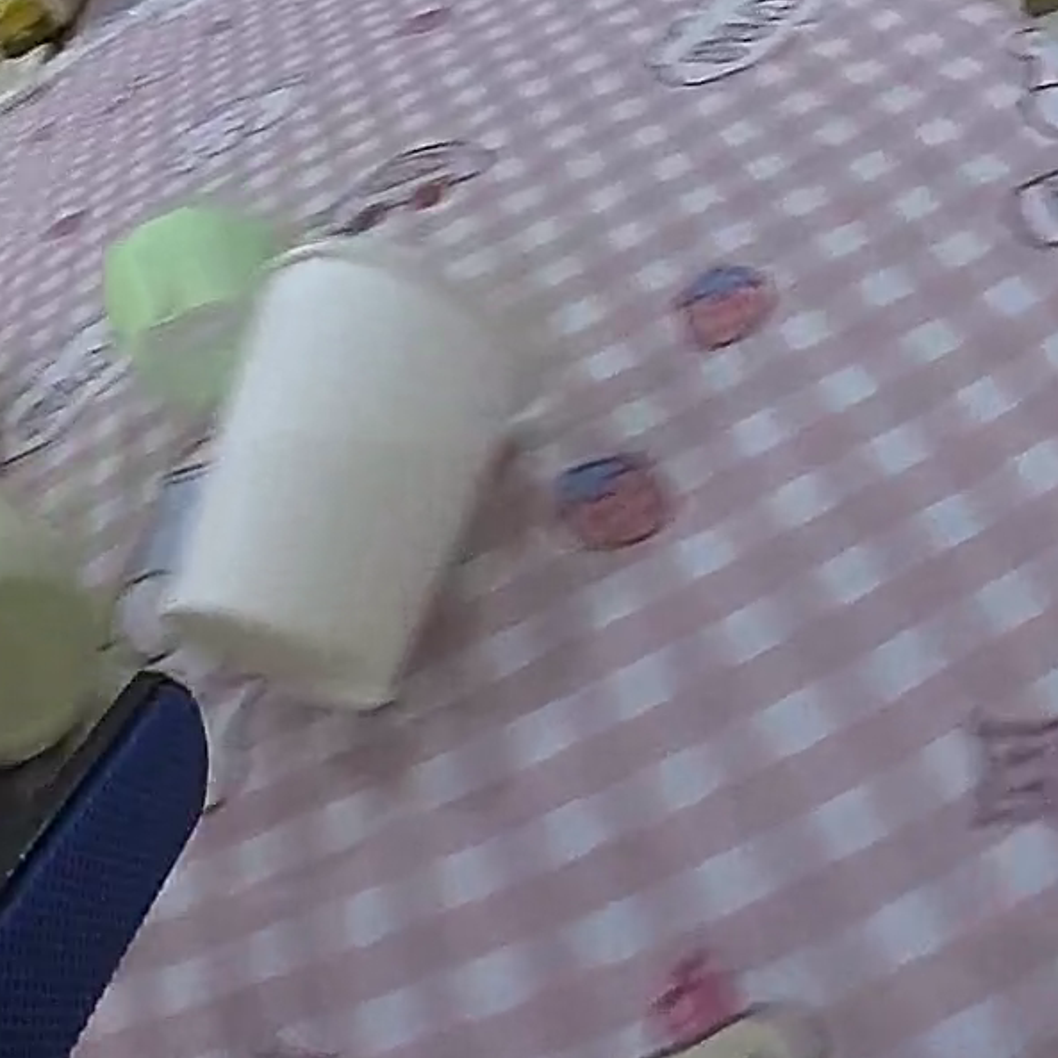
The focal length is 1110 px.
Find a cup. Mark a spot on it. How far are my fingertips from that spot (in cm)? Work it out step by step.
Where the fingertips would meet: at (650, 678), depth ≈ 12.9 cm
Cup: at (380, 393), depth ≈ 22.7 cm
Ahead = object depth - fingertip depth = 22.7 - 12.9 = 9.8 cm
Right of the fingertips ≈ -5.6 cm
Down from the fingertips ≈ -3.2 cm
Distance = √(ahead² + right² + down²) = √(9.8² + (-5.6)² + (-3.2)²) = 11.7 cm
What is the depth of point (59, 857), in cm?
7.9
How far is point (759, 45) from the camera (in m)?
0.391
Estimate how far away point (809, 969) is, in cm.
16.8
